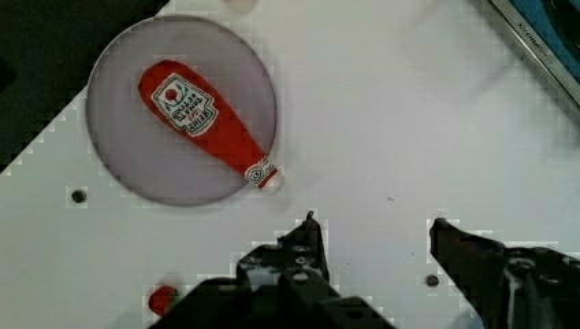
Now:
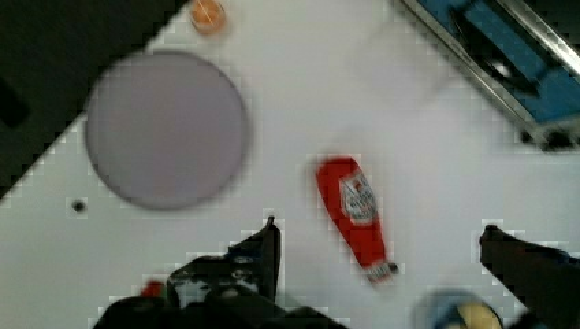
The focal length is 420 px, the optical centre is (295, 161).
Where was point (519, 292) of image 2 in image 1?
on the gripper
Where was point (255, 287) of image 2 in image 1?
on the gripper
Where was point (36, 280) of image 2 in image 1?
out of view
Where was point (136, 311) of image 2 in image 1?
on the gripper
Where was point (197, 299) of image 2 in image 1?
on the gripper
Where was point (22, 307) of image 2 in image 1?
out of view
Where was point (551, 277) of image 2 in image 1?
on the gripper
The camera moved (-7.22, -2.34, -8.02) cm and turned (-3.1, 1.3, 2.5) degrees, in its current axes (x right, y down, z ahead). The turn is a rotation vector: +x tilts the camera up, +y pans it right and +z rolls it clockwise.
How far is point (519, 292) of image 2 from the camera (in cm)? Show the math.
Same point in image 1: it moves with the camera, so can't triangulate
Depth ≈ 14.3 cm
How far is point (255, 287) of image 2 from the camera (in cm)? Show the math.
Same point in image 1: it moves with the camera, so can't triangulate
Depth ≈ 11.0 cm
